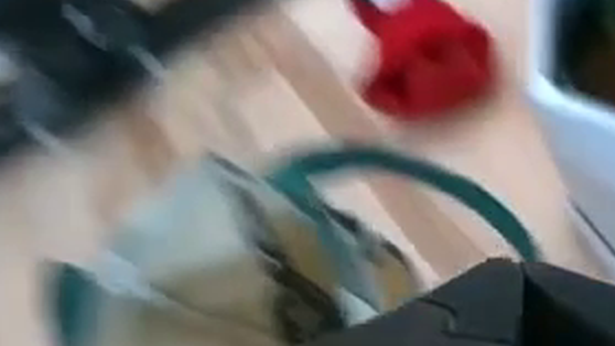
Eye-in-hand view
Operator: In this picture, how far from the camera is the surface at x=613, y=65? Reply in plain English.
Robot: The surface at x=613, y=65 sits 0.29 metres from the camera.
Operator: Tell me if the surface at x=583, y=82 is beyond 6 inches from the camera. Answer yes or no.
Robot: yes
